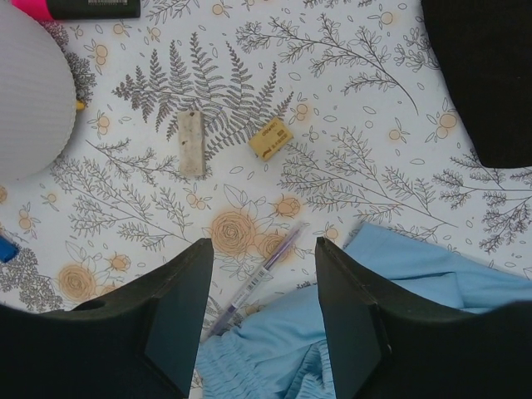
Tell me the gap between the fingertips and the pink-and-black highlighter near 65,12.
10.5 in
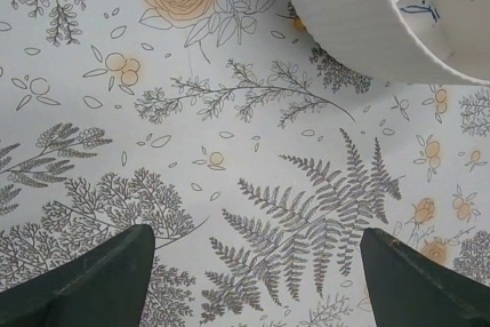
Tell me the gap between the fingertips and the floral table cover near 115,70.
4.9 in
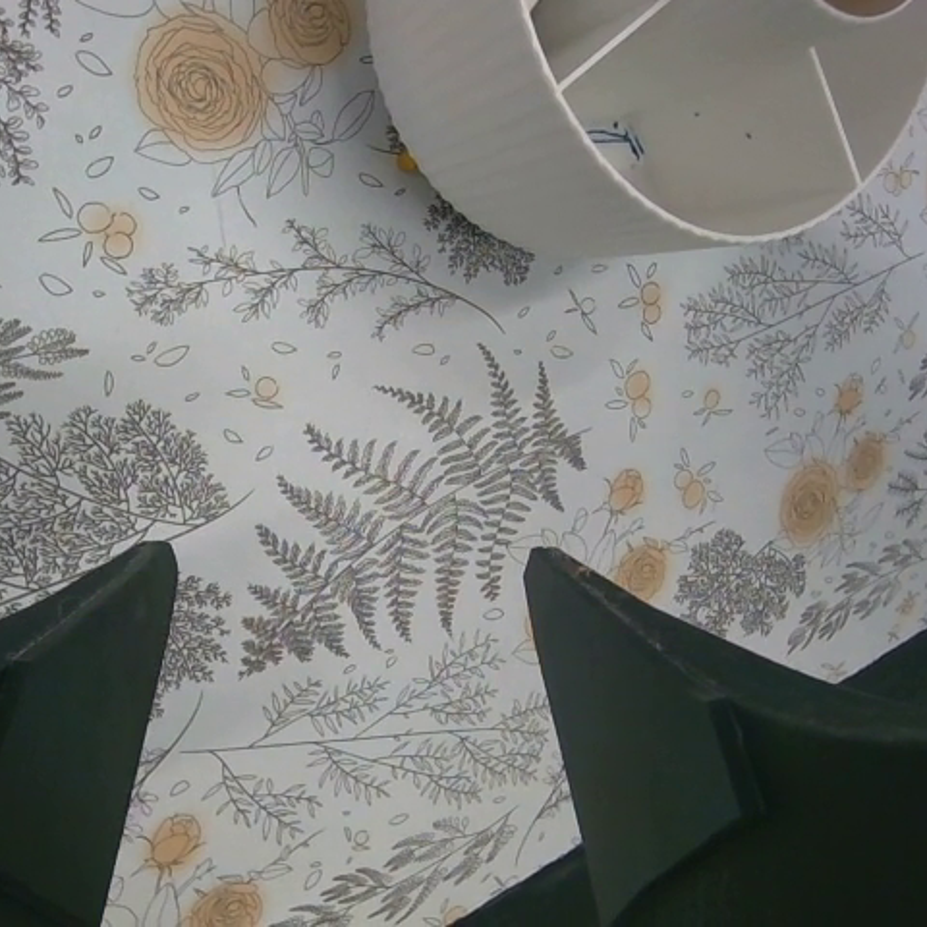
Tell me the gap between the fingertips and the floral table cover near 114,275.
5.0 in
